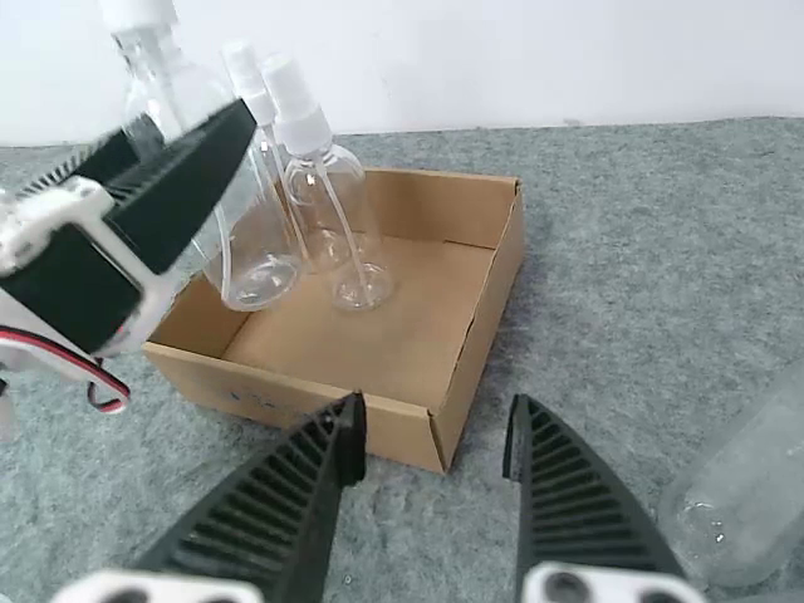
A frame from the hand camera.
### Which one's nearer, the cardboard box or the bottle @ (324, 176)?
the bottle

### What does the bottle @ (324, 176) measure across?
Maybe 4.1 centimetres.

